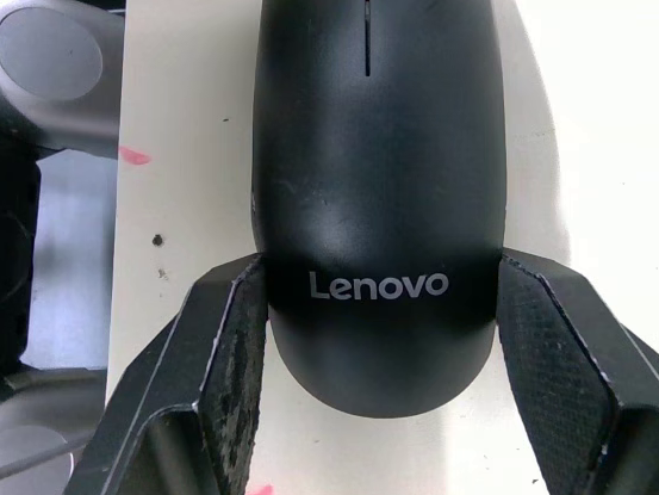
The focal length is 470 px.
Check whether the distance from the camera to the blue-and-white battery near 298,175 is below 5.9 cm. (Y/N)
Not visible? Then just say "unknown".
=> unknown
